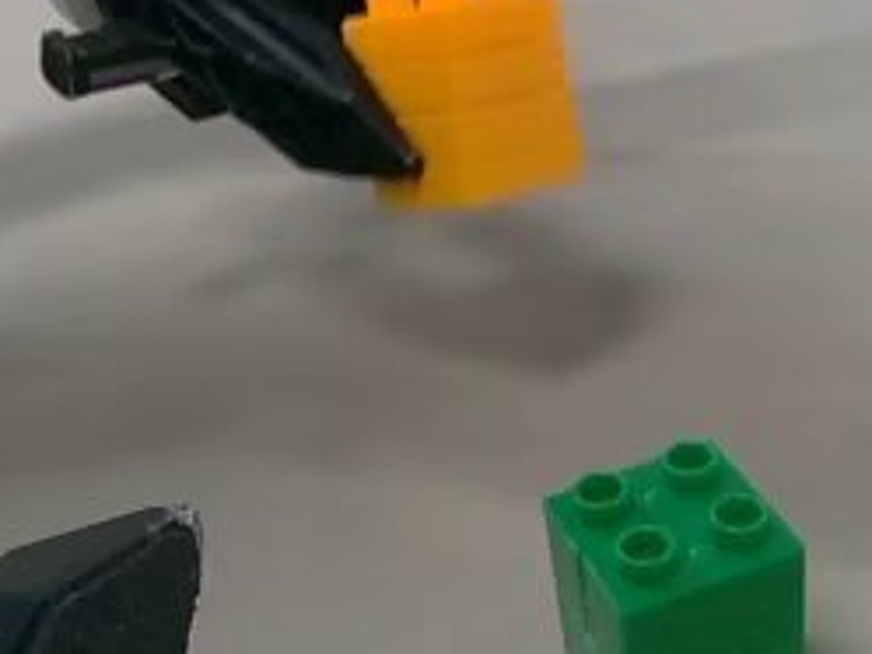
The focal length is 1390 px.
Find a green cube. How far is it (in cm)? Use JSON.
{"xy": [677, 564], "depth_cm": 20.0}
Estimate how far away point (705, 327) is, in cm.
31.5
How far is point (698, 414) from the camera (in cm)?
28.8
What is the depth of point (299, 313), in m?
0.34
